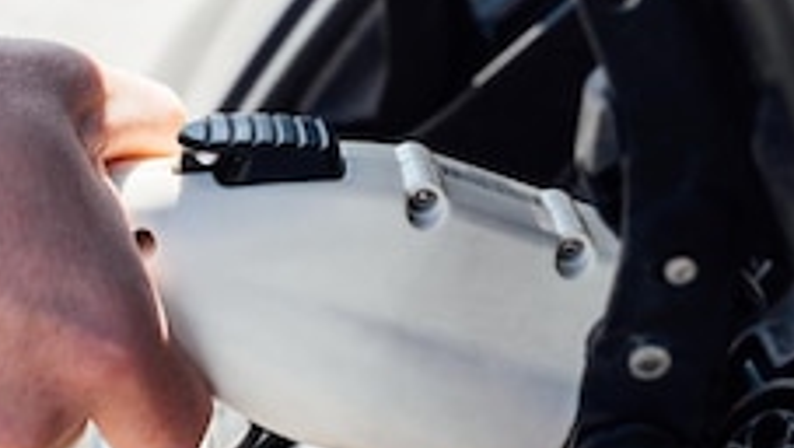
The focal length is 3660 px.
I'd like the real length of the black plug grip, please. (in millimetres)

Around 32 mm

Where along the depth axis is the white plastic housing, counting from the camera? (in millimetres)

Around 734 mm

